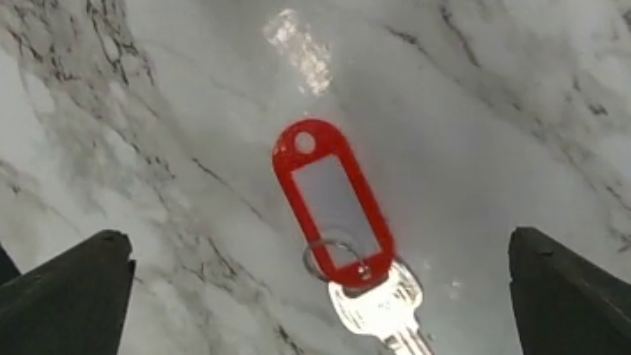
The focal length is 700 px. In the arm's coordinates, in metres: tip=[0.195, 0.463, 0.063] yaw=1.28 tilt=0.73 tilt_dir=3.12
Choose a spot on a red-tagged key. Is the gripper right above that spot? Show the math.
Red-tagged key: at (326, 186)
Spot straight below the gripper: (357, 199)
Offset right in the image ≈ -0.008 m
Offset up in the image ≈ 0.004 m
Image right, in the arm's axes = (cos(yaw), sin(yaw)) = (cos(1.28), sin(1.28)) = (0.287, 0.958)
Image up, in the arm's axes = (-sin(yaw), cos(yaw)) = (-0.958, 0.287)
Move = offset right · image right + offset up · image up = -0.008 · (0.287, 0.958) + 0.004 · (-0.958, 0.287) = (-0.006, -0.007) m
New position = tip + move = (0.195, 0.463) + (-0.006, -0.007) = (0.189, 0.456) m
Length of the move = √((-0.006)² + (-0.007)²) = 0.009 m
Lined up (within 0.02 m)? 0.009 < 0.02, so yes
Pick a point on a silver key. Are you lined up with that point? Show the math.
Silver key: at (380, 313)
Spot straight below the gripper: (357, 199)
Offset right in the image ≈ 0.006 m
Offset up in the image ≈ -0.033 m
Image right, in the arm's axes = (cos(yaw), sin(yaw)) = (cos(1.28), sin(1.28)) = (0.287, 0.958)
Image up, in the arm's axes = (-sin(yaw), cos(yaw)) = (-0.958, 0.287)
Move = offset right · image right + offset up · image up = 0.006 · (0.287, 0.958) + (-0.033) · (-0.958, 0.287) = (0.033, -0.004) m
New position = tip + move = (0.195, 0.463) + (0.033, -0.004) = (0.228, 0.459) m
Length of the move = √(0.033² + (-0.004)²) = 0.033 m
Lined up (within 0.02 m)? 0.033 ≥ 0.02, so no
